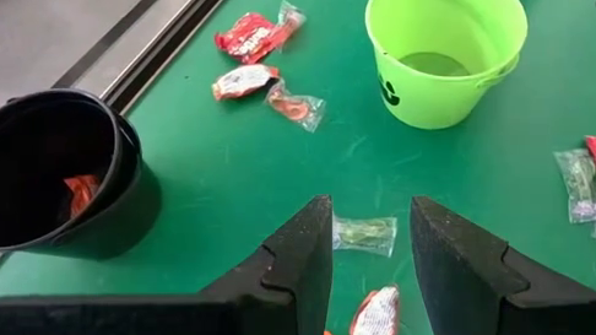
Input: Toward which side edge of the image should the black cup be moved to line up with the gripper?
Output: right
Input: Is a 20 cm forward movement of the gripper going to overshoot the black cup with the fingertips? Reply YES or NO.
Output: NO
